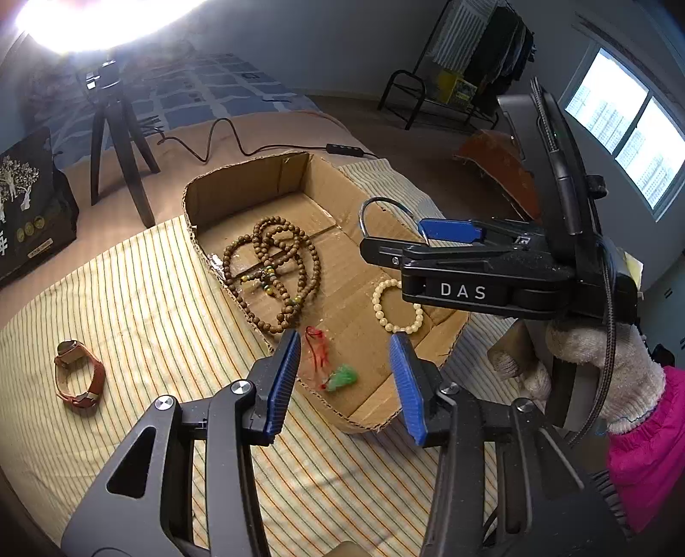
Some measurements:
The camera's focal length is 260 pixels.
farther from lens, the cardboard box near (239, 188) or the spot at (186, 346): the cardboard box near (239, 188)
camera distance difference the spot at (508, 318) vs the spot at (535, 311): 23.6 cm
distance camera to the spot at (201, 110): 45.9 cm
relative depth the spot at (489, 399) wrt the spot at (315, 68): -114.3 cm
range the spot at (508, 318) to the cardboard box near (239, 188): 39.2 cm
